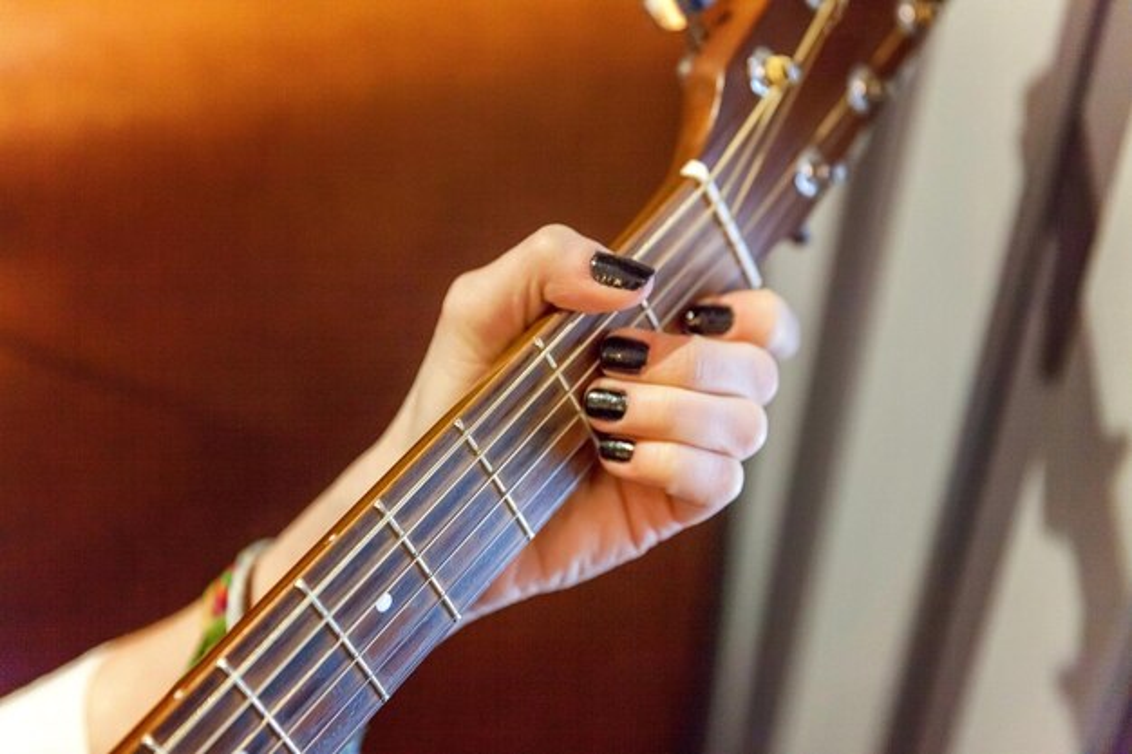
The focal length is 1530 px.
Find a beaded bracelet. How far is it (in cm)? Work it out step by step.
Position in the image: (228, 599)
Opposite edges: (190, 666), (261, 539)
Apparent size = sqrt((261 - 190)^2 + (666 - 539)^2) = 145 px
True size: about 4.5 cm
Distance = focal length * true size / apparent size = 1530 * 4.5 / 145 = 47.5 cm
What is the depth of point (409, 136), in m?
0.526
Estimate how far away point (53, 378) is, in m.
0.518
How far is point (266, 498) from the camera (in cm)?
56.2
